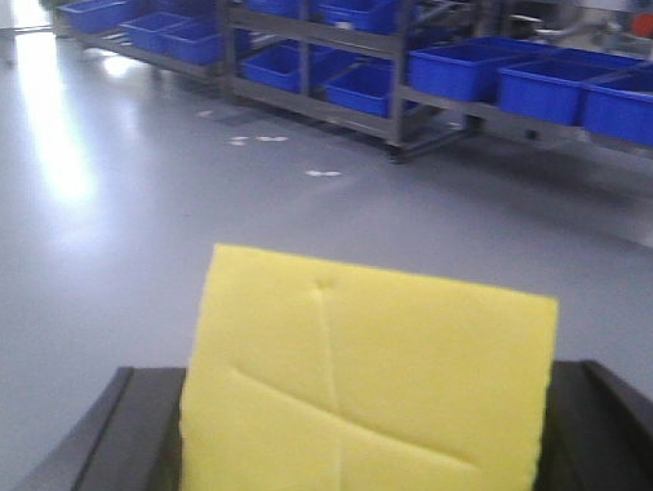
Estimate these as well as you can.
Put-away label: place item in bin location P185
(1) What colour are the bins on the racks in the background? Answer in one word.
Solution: Blue
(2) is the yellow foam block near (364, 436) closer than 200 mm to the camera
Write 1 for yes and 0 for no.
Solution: 1
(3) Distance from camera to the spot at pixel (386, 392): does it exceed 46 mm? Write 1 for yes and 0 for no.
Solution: 1
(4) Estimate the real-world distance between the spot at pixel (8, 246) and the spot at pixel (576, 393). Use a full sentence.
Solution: The distance separating the spot at pixel (8, 246) and the spot at pixel (576, 393) is roughly 2466 mm.
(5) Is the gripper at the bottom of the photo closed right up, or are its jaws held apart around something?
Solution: Held apart around an object
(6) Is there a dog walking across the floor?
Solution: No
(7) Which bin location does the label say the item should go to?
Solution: The item should go to bin location P185.
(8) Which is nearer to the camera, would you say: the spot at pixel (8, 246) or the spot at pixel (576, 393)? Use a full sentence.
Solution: Comparing how far the spot at pixel (8, 246) and the spot at pixel (576, 393) are from the camera, the nearer is the spot at pixel (576, 393).
